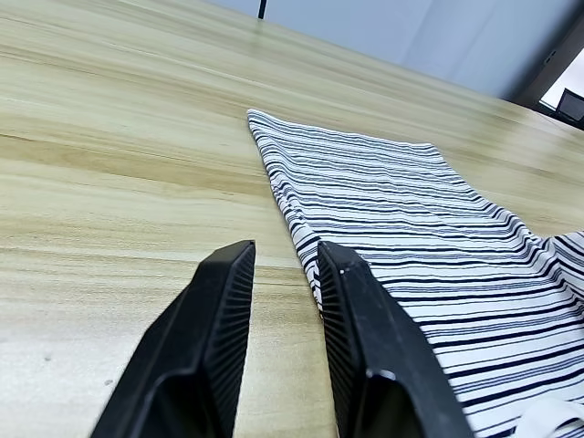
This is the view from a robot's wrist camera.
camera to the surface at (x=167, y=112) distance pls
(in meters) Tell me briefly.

Looking through the camera, the surface at (x=167, y=112) is about 0.290 m away.

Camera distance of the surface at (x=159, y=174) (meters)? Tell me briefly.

From the lens, the surface at (x=159, y=174) is about 0.226 m away.

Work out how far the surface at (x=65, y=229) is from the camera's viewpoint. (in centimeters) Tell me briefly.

Measured from the camera, the surface at (x=65, y=229) is 16.9 cm away.

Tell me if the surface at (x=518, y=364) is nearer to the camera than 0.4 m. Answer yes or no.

Yes

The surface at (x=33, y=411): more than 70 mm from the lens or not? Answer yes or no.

Yes

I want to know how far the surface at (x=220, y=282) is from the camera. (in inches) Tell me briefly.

The estimated depth of the surface at (x=220, y=282) from the camera is 2.7 in.

